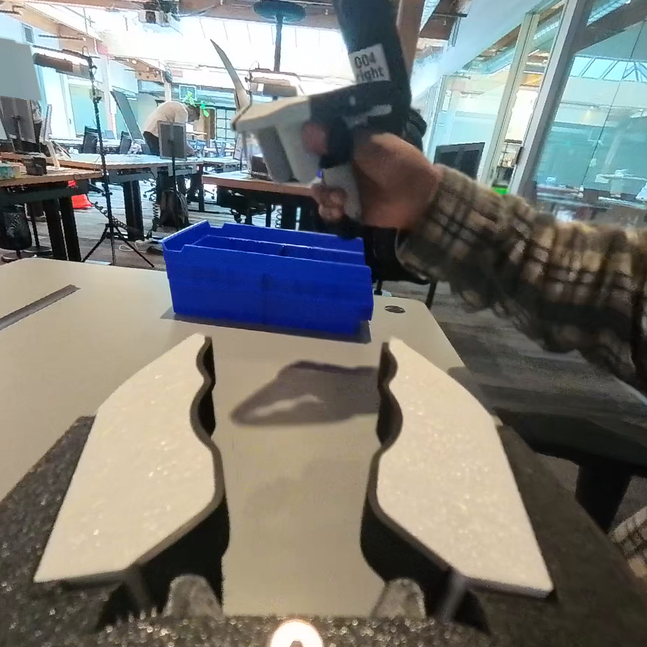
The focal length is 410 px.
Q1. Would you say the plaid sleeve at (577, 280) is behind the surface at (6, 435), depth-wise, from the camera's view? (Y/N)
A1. Y

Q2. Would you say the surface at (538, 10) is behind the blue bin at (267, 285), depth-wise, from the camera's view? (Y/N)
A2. Y

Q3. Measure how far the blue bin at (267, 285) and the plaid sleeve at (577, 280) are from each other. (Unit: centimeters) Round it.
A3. ~35 centimeters

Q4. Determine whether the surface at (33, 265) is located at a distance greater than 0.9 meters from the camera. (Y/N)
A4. N

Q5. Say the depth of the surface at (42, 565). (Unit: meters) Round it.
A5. ~0.05 meters

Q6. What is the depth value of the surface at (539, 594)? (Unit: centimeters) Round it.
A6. ~6 centimeters

